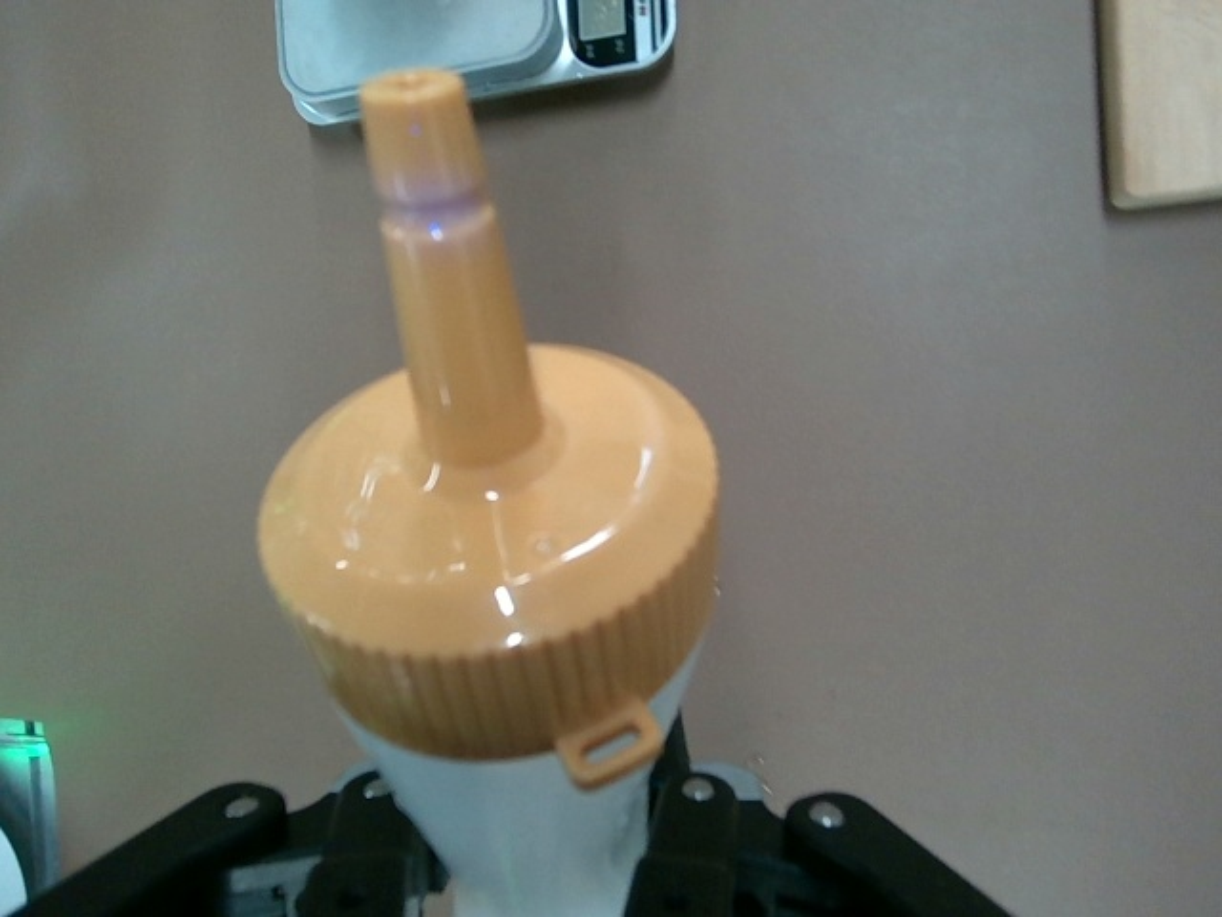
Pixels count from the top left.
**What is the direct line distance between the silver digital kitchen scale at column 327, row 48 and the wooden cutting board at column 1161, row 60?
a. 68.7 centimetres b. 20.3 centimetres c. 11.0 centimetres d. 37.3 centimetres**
d

